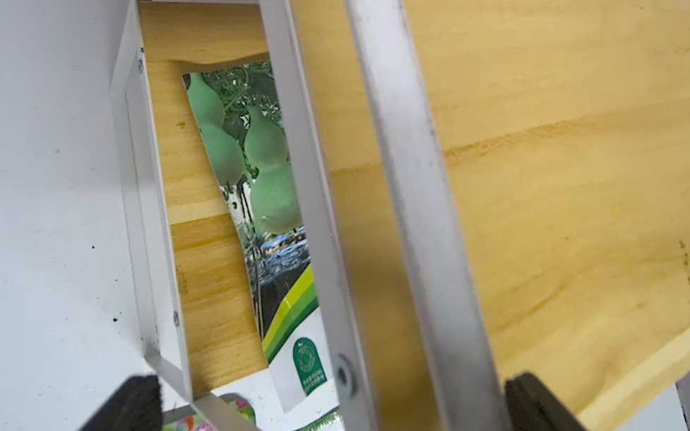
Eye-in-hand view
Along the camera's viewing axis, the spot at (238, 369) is 26.2cm out.
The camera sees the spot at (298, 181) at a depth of 10.5cm.
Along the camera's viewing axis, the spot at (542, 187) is 14.5cm out.
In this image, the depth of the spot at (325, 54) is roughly 10.2cm.
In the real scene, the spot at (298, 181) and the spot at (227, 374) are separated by 18.1cm, point to point.
